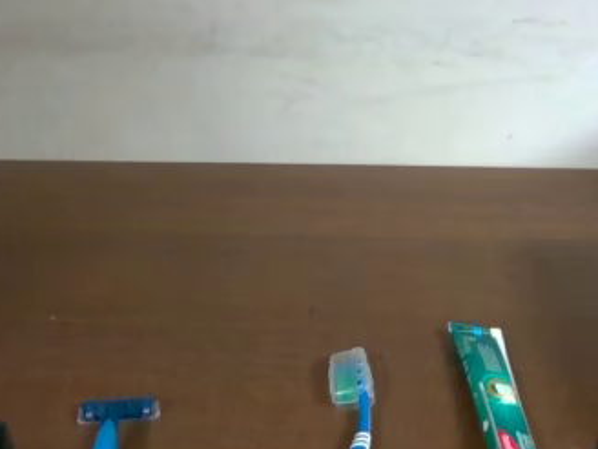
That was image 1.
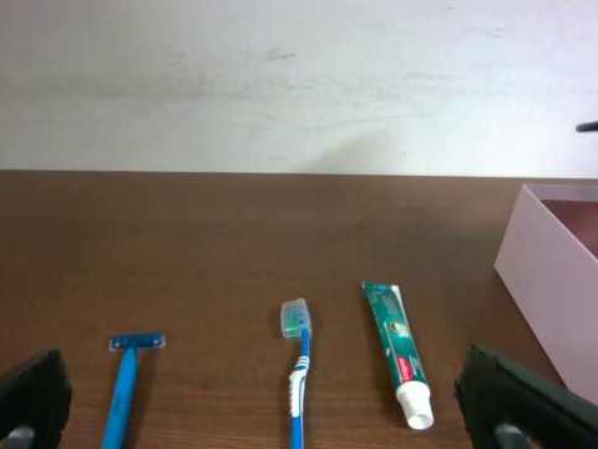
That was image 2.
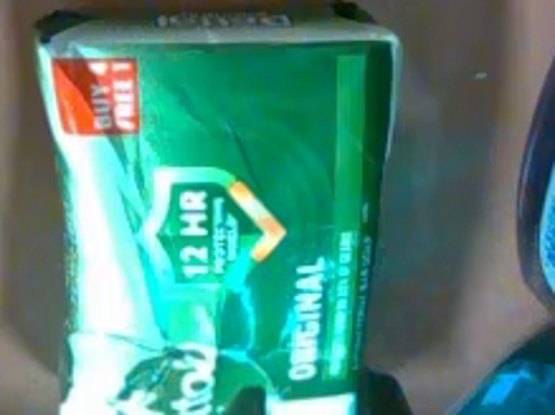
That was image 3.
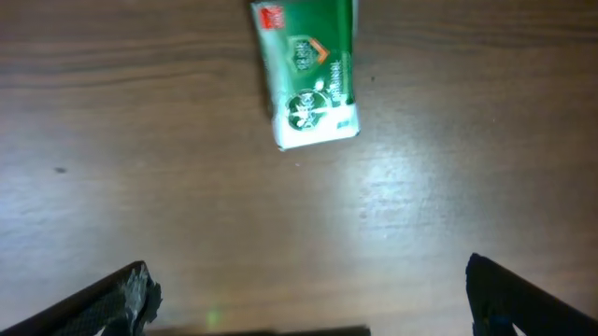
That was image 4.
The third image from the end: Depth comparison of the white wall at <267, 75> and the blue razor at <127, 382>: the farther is the white wall.
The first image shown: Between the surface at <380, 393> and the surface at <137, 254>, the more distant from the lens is the surface at <137, 254>.
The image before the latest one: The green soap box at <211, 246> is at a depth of 129 mm.
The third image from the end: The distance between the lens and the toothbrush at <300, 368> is 295 mm.
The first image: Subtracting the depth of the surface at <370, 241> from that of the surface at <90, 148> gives 172 mm.
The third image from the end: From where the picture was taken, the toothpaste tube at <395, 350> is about 304 mm away.
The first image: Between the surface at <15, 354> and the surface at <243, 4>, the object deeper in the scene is the surface at <243, 4>.
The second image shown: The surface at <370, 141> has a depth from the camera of 608 mm.
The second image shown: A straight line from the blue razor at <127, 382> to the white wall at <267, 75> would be 434 mm long.
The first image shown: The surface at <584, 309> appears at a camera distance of 397 mm.
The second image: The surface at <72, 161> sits 626 mm from the camera.
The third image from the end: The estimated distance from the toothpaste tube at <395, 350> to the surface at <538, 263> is 149 mm.
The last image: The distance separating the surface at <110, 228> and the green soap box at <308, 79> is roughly 218 mm.
